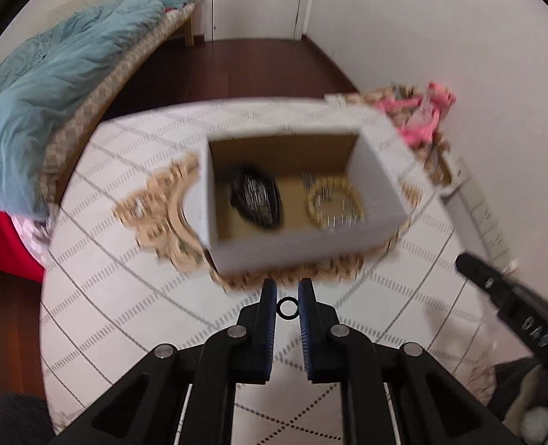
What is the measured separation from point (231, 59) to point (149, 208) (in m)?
1.705

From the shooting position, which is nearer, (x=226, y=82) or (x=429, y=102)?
(x=429, y=102)

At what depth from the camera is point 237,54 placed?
1520 mm

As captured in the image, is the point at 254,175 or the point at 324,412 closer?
the point at 324,412

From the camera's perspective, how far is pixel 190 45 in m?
1.639

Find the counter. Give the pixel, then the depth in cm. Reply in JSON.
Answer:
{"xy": [128, 308], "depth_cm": 19.5}

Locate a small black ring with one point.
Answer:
(287, 308)

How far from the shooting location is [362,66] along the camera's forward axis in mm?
1073

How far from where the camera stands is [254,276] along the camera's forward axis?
227mm

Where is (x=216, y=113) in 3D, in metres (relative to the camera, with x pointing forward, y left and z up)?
(0.354, 0.097, 0.178)

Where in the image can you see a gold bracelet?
(336, 204)

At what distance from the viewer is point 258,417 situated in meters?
0.157

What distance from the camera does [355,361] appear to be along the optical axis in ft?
0.193

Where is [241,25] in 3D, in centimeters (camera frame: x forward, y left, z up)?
(164.8, 33.4, 184.0)

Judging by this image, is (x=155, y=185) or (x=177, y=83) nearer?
(x=155, y=185)

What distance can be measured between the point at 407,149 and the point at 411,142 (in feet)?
1.482

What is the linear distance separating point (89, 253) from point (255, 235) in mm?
204

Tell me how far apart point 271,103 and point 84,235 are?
355 millimetres

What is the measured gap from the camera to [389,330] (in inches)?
8.07

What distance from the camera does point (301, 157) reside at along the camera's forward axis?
0.269 metres
